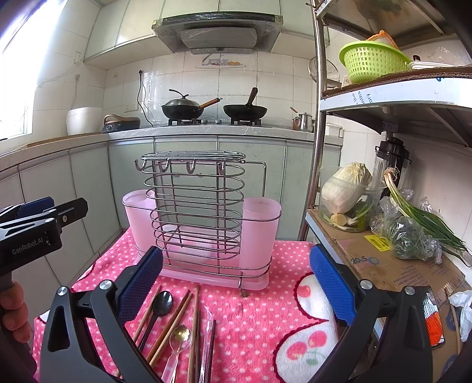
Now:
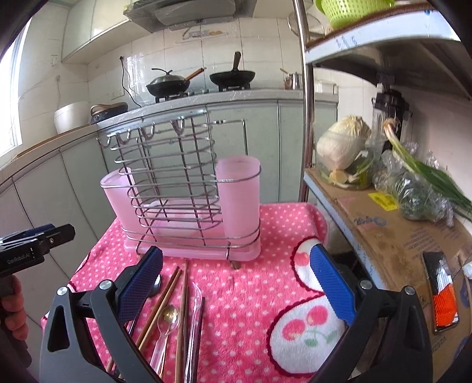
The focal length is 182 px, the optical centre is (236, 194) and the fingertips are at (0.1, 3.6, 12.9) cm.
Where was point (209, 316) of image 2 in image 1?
[220, 337]
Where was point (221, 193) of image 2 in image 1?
[243, 229]
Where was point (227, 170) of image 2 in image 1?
[252, 210]
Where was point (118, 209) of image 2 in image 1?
[136, 227]
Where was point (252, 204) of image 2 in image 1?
[269, 242]
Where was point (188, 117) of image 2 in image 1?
[228, 158]
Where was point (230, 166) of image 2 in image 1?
[254, 207]
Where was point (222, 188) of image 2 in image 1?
[245, 225]
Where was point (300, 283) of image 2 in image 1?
[302, 312]
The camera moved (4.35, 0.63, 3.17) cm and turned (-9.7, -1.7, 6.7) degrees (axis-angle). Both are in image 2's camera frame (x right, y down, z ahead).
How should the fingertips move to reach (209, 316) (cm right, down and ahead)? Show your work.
Match in image 1: (220, 337)
Lens distortion: too large to triangulate
Depth by eye ~ 21.3 cm
Right of the camera ~ -3.8 cm
Down from the camera ~ 17.3 cm
Offset = (right, down, depth) - fingertips = (-3.8, 17.3, 21.3) - (0.1, 3.6, 12.9) = (-3.9, 13.7, 8.4) cm
Would closing now pinch that exact spot? no
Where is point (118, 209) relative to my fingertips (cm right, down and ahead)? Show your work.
Match in image 1: (136, 227)
Lens distortion: too large to triangulate
Depth by eye ~ 27.6 cm
Right of the camera ~ -21.3 cm
Down from the camera ~ 2.6 cm
Offset = (right, down, depth) - fingertips = (-21.3, 2.6, 27.6) - (0.1, 3.6, 12.9) = (-21.4, -1.0, 14.7) cm
Would closing now pinch that exact spot? no
